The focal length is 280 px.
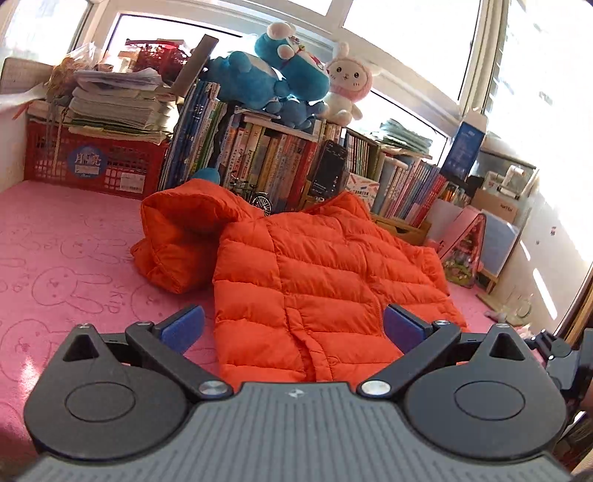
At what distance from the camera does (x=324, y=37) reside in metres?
0.68

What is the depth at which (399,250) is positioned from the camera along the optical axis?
1.839ft

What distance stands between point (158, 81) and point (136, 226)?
0.991 ft

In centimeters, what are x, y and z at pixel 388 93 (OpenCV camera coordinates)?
(32.7, -52.1, 84.7)

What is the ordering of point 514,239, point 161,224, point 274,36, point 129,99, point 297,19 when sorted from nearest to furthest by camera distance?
point 161,224 → point 129,99 → point 274,36 → point 297,19 → point 514,239

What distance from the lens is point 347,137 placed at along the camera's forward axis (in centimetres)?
75.5

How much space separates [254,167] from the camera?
0.68 meters

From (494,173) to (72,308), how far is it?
1.22 metres

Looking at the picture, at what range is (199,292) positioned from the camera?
334 millimetres

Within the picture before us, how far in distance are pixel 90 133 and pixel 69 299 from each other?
0.34 metres

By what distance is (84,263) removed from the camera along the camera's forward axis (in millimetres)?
286

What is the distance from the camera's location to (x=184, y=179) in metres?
0.58

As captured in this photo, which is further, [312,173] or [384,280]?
[312,173]

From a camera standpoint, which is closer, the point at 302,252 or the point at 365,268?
the point at 302,252

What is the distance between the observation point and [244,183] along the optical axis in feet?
2.21

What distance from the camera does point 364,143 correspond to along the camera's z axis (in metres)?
0.78

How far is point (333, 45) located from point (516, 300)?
0.98 meters

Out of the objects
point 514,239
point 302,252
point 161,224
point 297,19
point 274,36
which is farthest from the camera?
point 514,239

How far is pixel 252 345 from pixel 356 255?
25.0cm

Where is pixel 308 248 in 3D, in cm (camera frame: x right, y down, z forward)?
(1.6, 1.3, 38.4)

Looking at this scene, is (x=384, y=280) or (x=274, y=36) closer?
(x=384, y=280)

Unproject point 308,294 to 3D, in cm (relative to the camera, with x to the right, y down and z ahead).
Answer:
(1.4, 6.7, 32.9)

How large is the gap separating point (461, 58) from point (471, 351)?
1331 millimetres
